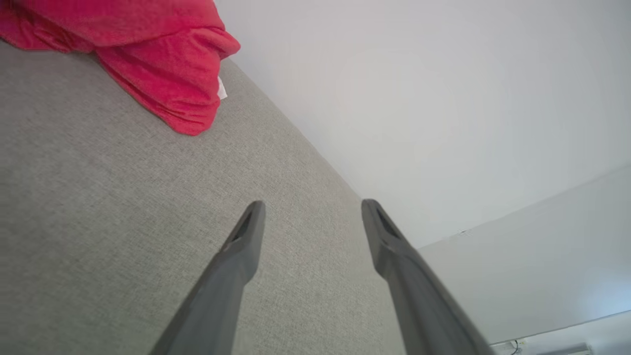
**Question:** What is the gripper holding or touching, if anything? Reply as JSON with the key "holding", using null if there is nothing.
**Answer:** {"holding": null}

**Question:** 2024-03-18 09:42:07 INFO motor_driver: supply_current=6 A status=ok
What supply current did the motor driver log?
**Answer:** 6 A

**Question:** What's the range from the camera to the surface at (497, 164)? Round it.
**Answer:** I'd estimate 62 cm.

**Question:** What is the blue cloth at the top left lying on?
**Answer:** The cloth at the top left is red, not blue, and it is lying on a grey, fabric-like surface.

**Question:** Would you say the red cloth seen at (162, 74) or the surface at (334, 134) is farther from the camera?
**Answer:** Farther: the surface at (334, 134)

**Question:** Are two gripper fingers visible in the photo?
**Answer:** Yes, two fingers.

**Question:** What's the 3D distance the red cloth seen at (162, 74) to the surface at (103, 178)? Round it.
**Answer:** approx 9 cm

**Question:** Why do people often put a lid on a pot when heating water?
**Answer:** A lid traps heat and steam, so the water boils sooner and uses less energy.

